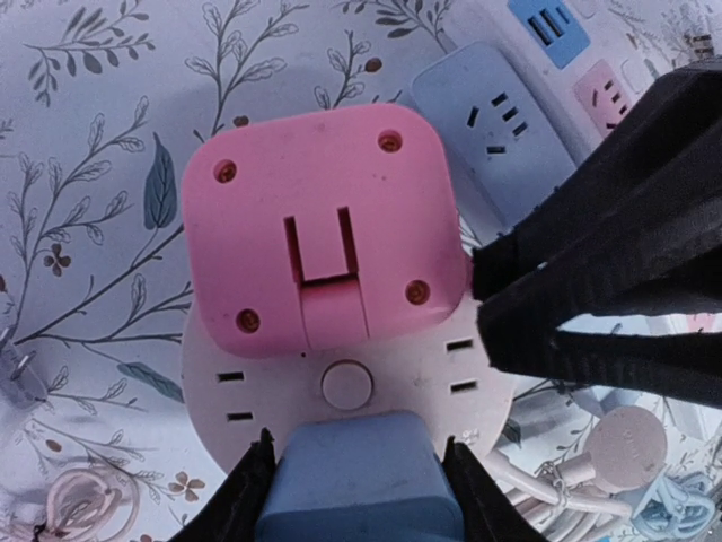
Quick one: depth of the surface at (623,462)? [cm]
Around 11 centimetres.
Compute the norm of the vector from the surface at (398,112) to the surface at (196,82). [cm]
Around 9 centimetres.
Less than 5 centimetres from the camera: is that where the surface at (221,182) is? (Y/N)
N.
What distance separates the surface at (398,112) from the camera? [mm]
Around 87 millimetres.
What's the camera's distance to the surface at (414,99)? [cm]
Around 11 centimetres.
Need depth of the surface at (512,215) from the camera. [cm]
Around 12 centimetres.
